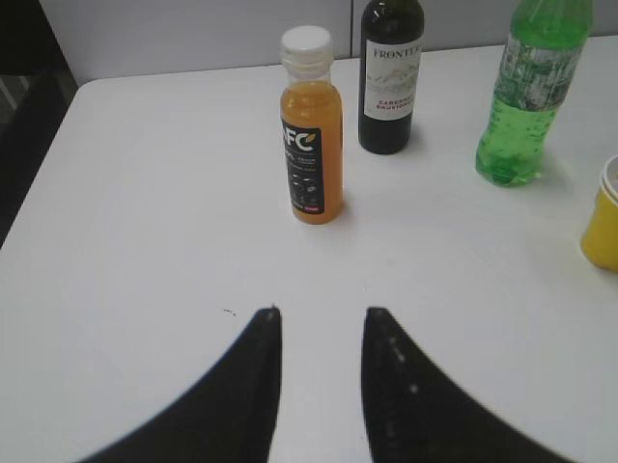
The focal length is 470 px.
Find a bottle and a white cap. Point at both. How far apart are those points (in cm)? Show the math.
Bottle: at (547, 36), depth ≈ 36.7 cm
White cap: at (307, 55), depth ≈ 34.1 cm
Gap across the image ≈ 18.5 cm
Depth gap = 36.7 − 34.1 = 2.6 cm
Straight-line distance = √(gap across the image² + depth gap²) = √(18.5² + 2.6²) = 18.7 cm
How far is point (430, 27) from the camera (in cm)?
67.2
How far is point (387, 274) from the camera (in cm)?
42.9
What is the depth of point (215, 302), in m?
0.414
